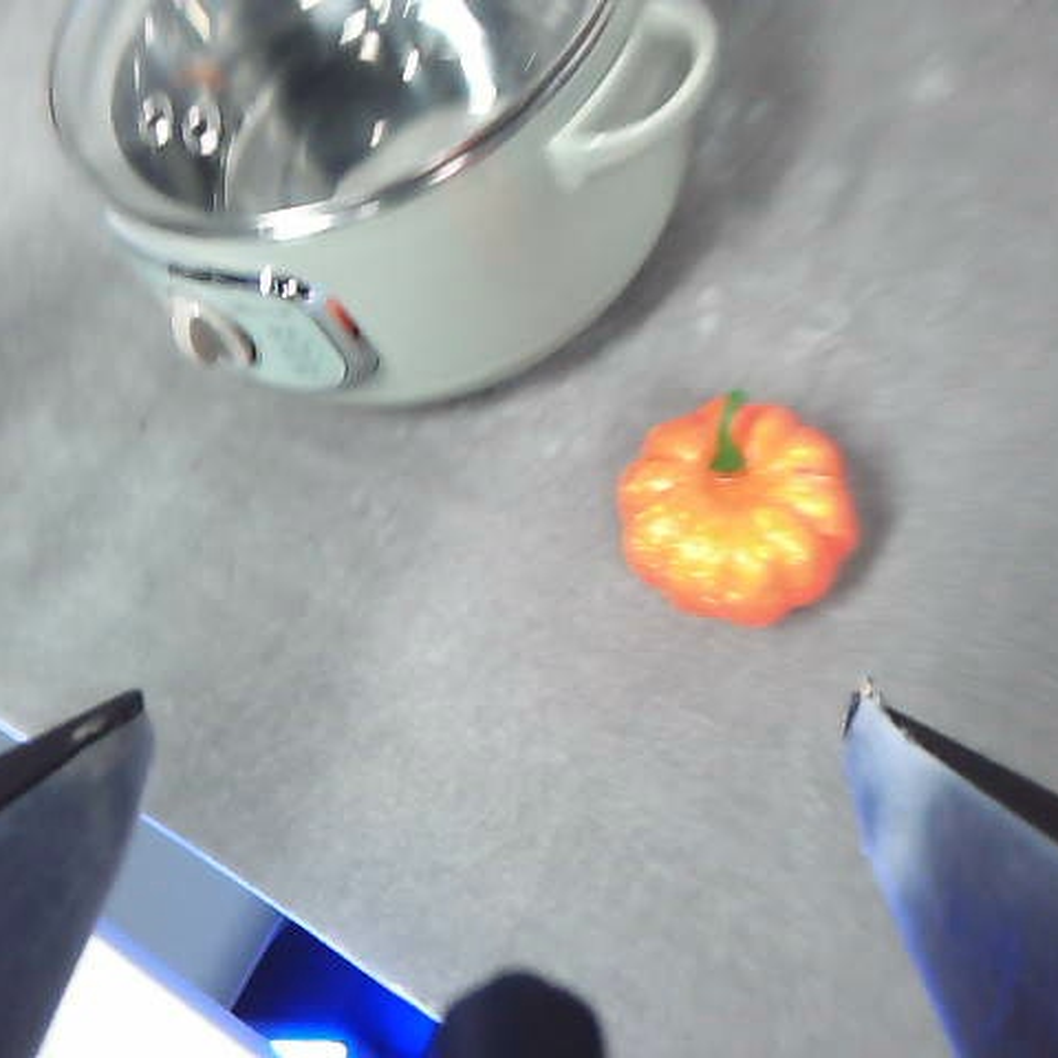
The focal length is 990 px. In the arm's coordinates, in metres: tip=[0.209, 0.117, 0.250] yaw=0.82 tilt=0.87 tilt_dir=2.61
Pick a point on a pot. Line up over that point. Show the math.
Pot: at (380, 199)
Going straight down, the gripper lands at: (666, 911)
Error right in the image: about -0.067 m
Error up in the image: about 0.203 m
Image right, in the arm's axes = (cos(yaw), sin(yaw)) = (cos(0.82), sin(0.82)) = (0.682, 0.731)
Image up, in the arm's axes = (-sin(yaw), cos(yaw)) = (-0.731, 0.682)
Move = error right * image right + error up * image up = -0.067 * (0.682, 0.731) + 0.203 * (-0.731, 0.682) = (-0.194, 0.089) m
Goal = tip + move = (0.209, 0.117) + (-0.194, 0.089) = (0.015, 0.206) m
Length of the move = sqrt((-0.194)^2 + 0.089^2) = 0.213 m
Lined up before moving (within 0.02 m)? 0.213 >= 0.02, so no
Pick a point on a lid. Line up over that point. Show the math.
Lid: at (276, 120)
Going straight down, the gripper lands at: (666, 911)
Error right in the image: about -0.161 m
Error up in the image: about 0.357 m
Image right, in the arm's axes = (cos(yaw), sin(yaw)) = (cos(0.82), sin(0.82)) = (0.682, 0.731)
Image up, in the arm's axes = (-sin(yaw), cos(yaw)) = (-0.731, 0.682)
Move = error right * image right + error up * image up = -0.161 * (0.682, 0.731) + 0.357 * (-0.731, 0.682) = (-0.371, 0.126) m
Goal = tip + move = (0.209, 0.117) + (-0.371, 0.126) = (-0.162, 0.243) m
Length of the move = sqrt((-0.371)^2 + 0.126^2) = 0.392 m
Lined up before moving (within 0.02 m)? 0.392 >= 0.02, so no
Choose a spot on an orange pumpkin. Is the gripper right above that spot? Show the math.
Orange pumpkin: at (737, 512)
Going straight down, the gripper lands at: (666, 911)
Error right in the image: about 0.037 m
Error up in the image: about 0.119 m
Image right, in the arm's axes = (cos(yaw), sin(yaw)) = (cos(0.82), sin(0.82)) = (0.682, 0.731)
Image up, in the arm's axes = (-sin(yaw), cos(yaw)) = (-0.731, 0.682)
Move = error right * image right + error up * image up = 0.037 * (0.682, 0.731) + 0.119 * (-0.731, 0.682) = (-0.062, 0.108) m
Goal = tip + move = (0.209, 0.117) + (-0.062, 0.108) = (0.147, 0.225) m
Length of the move = sqrt((-0.062)^2 + 0.108^2) = 0.125 m
Lined up (within 0.02 m)? 0.125 >= 0.02, so no
